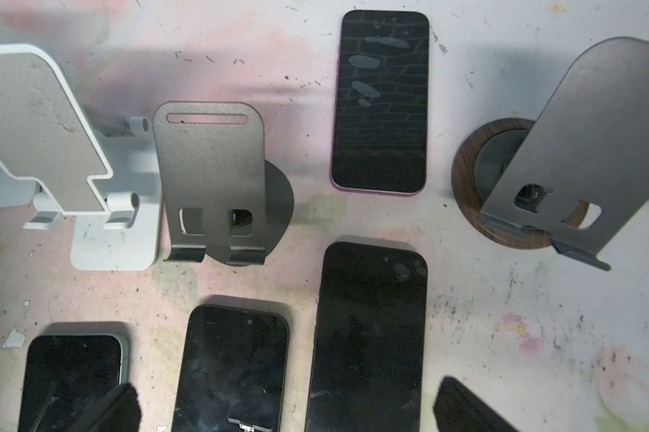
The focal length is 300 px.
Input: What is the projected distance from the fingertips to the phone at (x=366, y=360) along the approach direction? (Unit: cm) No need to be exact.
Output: 8 cm
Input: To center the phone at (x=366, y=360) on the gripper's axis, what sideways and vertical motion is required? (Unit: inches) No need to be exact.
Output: Right 2 in, down 3 in
